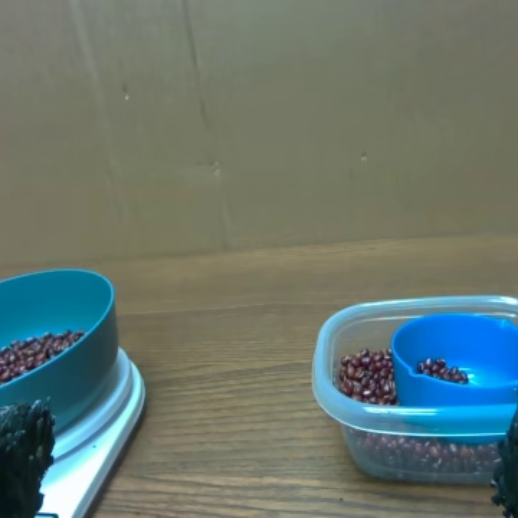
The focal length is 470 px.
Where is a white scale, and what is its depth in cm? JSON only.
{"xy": [92, 439], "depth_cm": 32.4}
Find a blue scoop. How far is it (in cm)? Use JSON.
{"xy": [479, 343], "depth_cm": 31.9}
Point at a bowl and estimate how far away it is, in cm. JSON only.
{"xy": [32, 304], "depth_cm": 40.0}
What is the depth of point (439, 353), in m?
0.330
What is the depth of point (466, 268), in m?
0.525
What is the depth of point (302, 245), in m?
0.637
